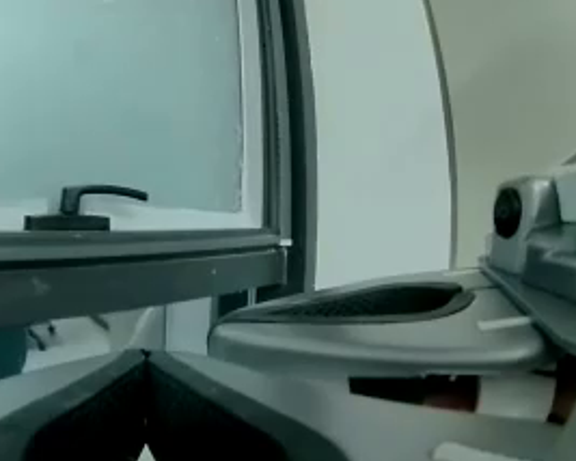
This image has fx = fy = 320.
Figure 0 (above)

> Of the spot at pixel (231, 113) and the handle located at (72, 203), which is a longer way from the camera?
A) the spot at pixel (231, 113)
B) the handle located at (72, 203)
A) the spot at pixel (231, 113)
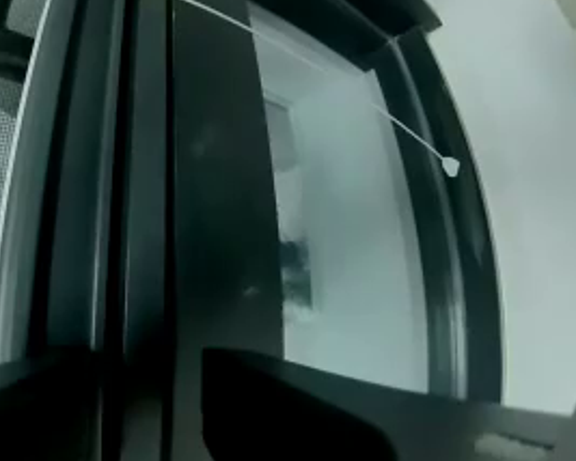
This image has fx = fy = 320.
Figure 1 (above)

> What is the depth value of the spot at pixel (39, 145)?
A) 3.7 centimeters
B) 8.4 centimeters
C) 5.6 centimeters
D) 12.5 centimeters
B) 8.4 centimeters
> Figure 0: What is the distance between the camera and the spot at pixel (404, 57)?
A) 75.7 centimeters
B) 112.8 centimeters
A) 75.7 centimeters
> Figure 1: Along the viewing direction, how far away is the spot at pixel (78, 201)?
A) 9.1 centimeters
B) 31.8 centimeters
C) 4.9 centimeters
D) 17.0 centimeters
A) 9.1 centimeters
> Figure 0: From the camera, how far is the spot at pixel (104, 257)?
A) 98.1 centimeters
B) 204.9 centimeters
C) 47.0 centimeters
C) 47.0 centimeters
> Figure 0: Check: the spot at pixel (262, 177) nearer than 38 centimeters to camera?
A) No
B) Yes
A) No
